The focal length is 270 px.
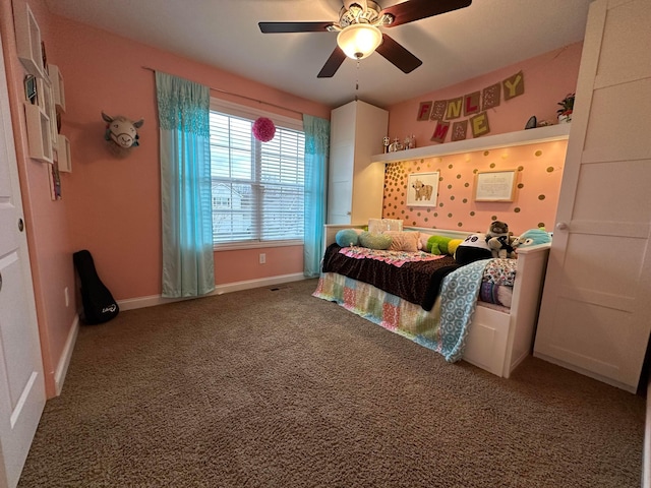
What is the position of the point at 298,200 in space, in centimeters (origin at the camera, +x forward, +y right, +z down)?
(358, -36, -58)

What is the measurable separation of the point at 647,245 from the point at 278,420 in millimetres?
2192

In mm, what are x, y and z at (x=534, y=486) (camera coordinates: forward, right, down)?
(1021, 795, 922)

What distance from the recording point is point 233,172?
119 inches

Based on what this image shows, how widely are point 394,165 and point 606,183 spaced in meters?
2.23

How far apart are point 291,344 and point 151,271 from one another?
1660 mm

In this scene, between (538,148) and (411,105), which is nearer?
(538,148)

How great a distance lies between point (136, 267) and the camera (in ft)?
8.41

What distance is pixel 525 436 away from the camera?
1244mm

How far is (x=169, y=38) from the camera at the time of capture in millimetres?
2268

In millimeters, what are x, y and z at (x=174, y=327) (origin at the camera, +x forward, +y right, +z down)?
(2217, -1246, 692)

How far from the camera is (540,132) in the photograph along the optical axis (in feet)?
7.06

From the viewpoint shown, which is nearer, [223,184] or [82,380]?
[82,380]

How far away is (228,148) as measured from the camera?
9.70ft

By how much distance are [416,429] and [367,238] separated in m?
1.94

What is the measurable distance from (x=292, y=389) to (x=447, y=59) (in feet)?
9.62

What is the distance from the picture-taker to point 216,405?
1384 mm

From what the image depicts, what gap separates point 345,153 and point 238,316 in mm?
2337

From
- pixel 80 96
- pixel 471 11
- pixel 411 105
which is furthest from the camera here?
pixel 411 105

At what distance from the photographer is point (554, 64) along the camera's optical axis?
7.38 feet

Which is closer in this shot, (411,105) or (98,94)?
(98,94)

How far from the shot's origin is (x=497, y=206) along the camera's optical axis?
2.67 meters

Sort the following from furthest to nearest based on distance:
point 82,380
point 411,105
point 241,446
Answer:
point 411,105
point 82,380
point 241,446
